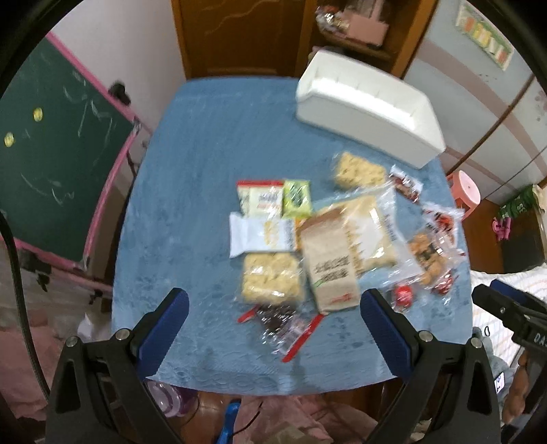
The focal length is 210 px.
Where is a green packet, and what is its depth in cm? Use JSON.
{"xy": [297, 199], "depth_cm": 33.5}
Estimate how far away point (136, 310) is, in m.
0.27
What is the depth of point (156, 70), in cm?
85.2
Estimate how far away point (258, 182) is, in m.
0.34
